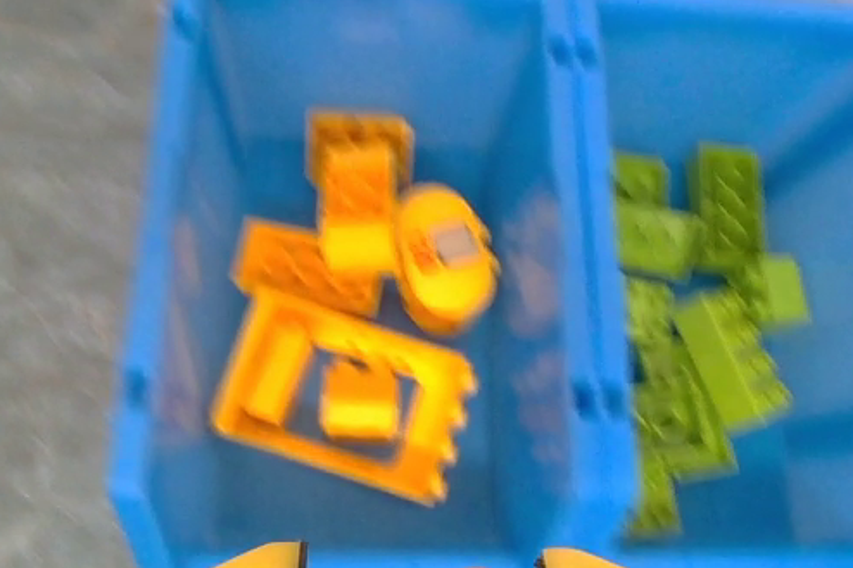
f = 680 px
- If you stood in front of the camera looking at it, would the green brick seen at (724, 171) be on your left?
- Yes
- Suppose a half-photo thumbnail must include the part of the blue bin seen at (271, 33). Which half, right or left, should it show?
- Left
